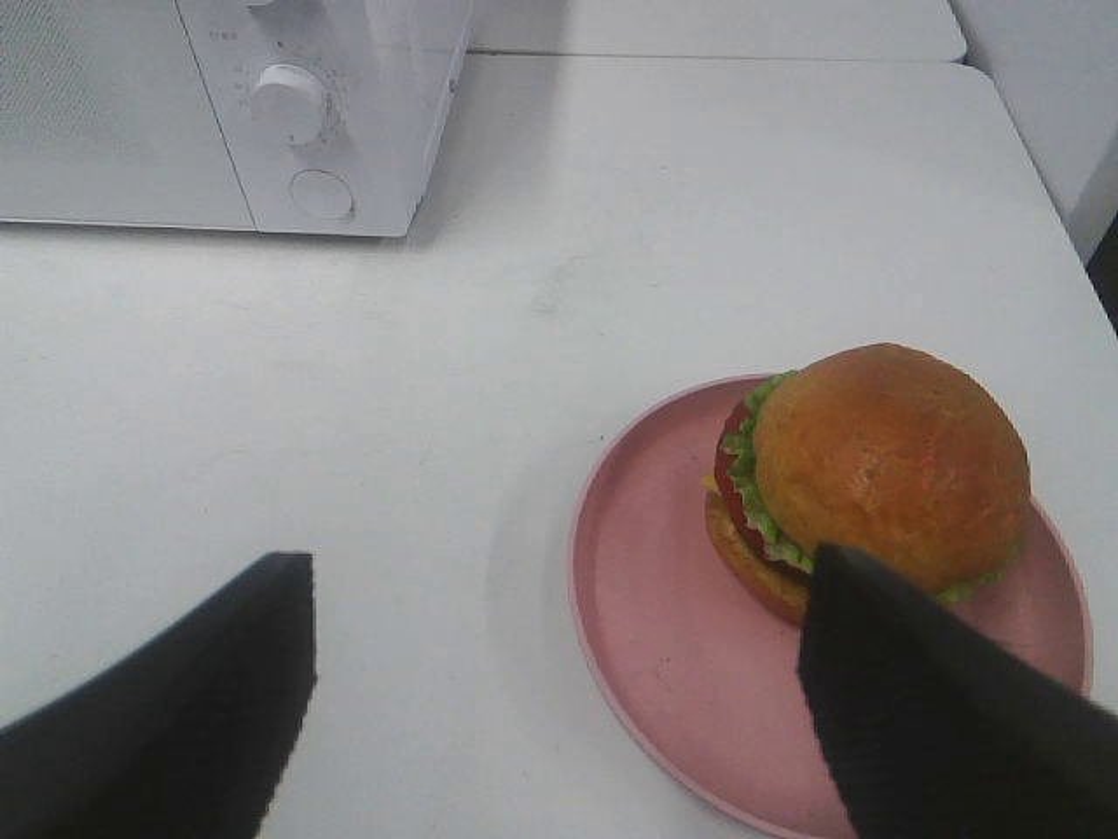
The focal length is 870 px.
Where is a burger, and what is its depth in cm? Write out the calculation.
Location: (874, 464)
Edge pixels: (708, 500), (1026, 458)
Size in pixels = sqrt((1026 - 708)^2 + (500 - 458)^2) = 321 px
Actual size ≈ 12.3 cm
Distance = focal length * actual size / size in pixels = 870 * 12.3 / 321 = 33.3 cm
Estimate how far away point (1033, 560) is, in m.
0.372
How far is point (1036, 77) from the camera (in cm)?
60.8
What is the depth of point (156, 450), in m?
0.444
